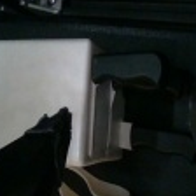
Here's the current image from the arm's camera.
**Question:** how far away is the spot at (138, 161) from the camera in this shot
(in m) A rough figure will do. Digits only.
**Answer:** 0.23

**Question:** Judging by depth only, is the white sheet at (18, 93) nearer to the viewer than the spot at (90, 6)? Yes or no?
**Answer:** Yes.

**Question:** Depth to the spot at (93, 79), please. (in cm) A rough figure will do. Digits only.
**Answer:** 19

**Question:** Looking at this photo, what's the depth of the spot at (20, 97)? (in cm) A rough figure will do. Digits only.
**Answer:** 22

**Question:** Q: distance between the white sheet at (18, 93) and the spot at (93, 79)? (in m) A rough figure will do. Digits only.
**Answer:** 0.06

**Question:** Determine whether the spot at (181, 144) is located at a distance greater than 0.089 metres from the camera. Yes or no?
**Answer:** Yes.

